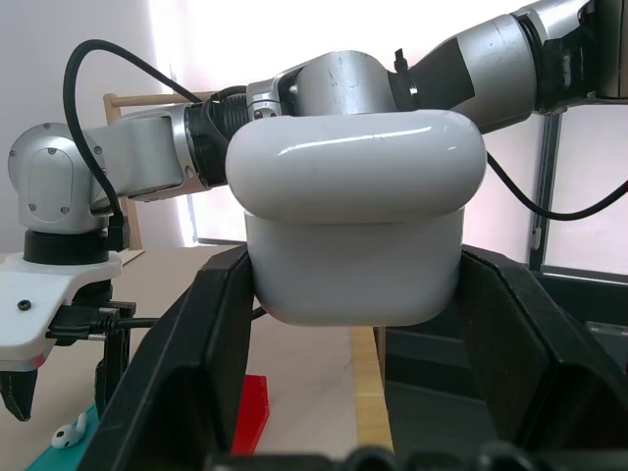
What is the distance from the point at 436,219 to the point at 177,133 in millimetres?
213

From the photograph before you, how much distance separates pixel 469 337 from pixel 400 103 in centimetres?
19.5

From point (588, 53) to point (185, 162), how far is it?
251 millimetres

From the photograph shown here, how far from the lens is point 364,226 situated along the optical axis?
8.4cm

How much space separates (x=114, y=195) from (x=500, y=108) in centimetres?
24.8

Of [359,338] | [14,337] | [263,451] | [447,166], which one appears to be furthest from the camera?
[359,338]

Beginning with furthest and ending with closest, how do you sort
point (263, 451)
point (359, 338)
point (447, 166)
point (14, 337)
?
point (359, 338)
point (263, 451)
point (14, 337)
point (447, 166)

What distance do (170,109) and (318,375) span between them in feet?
0.779

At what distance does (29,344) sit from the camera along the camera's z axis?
190 mm

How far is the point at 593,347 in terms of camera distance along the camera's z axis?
2.37 inches

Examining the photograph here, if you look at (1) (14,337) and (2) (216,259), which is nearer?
(2) (216,259)

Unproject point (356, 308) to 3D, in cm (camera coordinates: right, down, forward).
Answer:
(1.0, 1.7, 9.2)

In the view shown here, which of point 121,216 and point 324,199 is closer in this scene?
point 324,199

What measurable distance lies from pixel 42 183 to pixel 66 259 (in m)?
0.048

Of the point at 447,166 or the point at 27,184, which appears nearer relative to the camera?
the point at 447,166

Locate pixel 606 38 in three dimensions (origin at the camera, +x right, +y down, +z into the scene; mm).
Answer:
(159, -108, 206)

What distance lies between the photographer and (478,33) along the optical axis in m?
0.231

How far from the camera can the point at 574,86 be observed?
0.738ft

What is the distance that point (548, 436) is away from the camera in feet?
0.212

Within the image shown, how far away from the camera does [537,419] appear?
64 mm

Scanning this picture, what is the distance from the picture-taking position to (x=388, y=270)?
88mm

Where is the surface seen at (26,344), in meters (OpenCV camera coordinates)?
(-0.145, 0.055, 0.189)

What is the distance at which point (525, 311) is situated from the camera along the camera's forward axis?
6.6 cm
